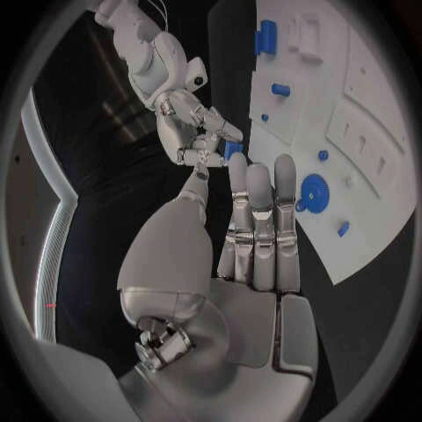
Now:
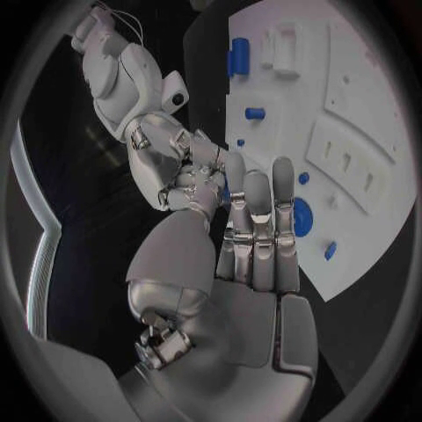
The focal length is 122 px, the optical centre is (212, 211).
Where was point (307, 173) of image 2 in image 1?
[326, 151]
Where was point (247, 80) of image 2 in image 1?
[274, 58]
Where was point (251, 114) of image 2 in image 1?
[278, 90]
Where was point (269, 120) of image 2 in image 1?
[293, 97]
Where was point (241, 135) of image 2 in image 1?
[265, 110]
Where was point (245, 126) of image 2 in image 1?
[270, 101]
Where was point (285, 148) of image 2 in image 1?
[307, 125]
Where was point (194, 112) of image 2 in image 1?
[218, 86]
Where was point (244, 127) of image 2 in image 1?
[269, 102]
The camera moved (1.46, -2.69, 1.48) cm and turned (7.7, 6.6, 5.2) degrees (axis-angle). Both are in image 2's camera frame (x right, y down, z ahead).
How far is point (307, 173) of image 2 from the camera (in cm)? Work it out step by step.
In image 1: (326, 151)
Lens distortion: too large to triangulate
Depth by eye ≈ 15.0 cm
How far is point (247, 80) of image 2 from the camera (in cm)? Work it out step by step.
In image 1: (274, 58)
Lens distortion: too large to triangulate
Depth by eye ≈ 18.2 cm
